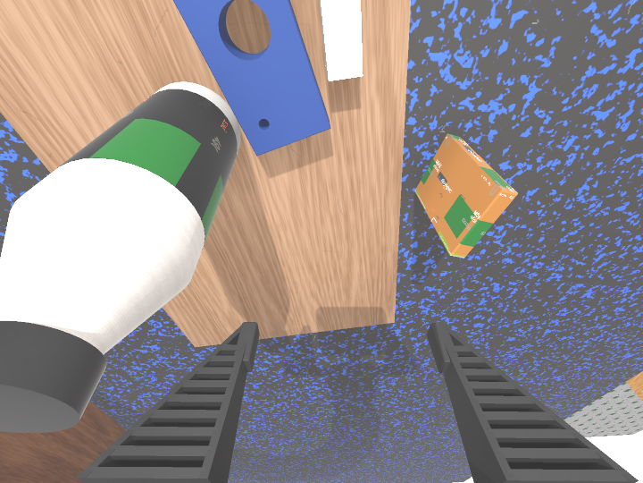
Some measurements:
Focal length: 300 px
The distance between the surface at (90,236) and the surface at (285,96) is 5 inches.
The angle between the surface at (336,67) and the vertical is 90°.
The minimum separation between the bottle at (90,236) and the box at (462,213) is 5 inches.
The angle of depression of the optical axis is 49°.
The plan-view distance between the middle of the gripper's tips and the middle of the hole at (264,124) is 3 inches.
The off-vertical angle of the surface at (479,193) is 0°.
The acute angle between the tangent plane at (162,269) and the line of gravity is 25°.
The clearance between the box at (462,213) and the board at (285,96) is 3 inches.
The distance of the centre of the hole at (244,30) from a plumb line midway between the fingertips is 4 inches.
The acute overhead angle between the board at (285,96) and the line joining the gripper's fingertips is 70°.
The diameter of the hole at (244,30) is 1 inch.
